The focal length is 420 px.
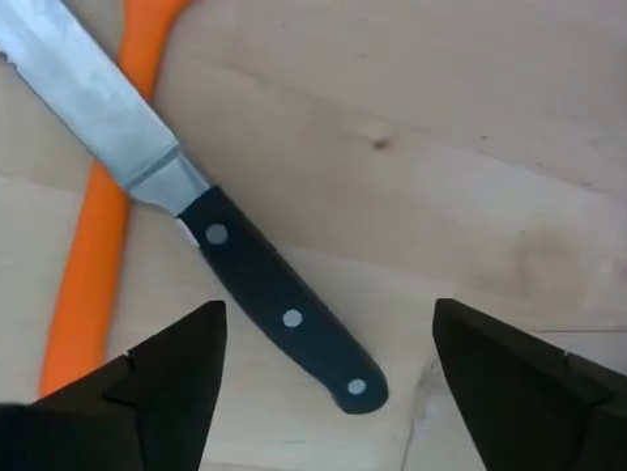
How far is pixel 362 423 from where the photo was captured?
0.170m

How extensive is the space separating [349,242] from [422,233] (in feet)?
0.085

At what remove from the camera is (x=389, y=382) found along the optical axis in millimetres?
166

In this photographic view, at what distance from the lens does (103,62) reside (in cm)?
10.8

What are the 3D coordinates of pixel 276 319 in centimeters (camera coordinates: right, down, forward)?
(-1.2, 2.6, 13.1)

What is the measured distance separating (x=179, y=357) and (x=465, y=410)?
0.204ft

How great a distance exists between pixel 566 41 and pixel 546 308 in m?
0.095

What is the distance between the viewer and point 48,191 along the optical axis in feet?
0.393

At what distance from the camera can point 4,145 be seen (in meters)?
0.114

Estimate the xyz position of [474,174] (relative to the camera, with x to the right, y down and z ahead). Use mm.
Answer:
(54, -20, 145)

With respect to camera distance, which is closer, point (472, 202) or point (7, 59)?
point (7, 59)

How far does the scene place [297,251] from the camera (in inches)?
5.57

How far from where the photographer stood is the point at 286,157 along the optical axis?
0.131 m

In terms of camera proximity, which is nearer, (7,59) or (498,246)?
(7,59)

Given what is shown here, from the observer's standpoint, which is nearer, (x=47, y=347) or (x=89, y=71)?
(x=89, y=71)

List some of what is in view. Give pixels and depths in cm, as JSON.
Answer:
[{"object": "black-handled serrated knife", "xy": [260, 283], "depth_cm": 12.6}, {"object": "orange utensil", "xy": [102, 249], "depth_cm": 12.4}]

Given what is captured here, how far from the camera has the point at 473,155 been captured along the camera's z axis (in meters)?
0.143
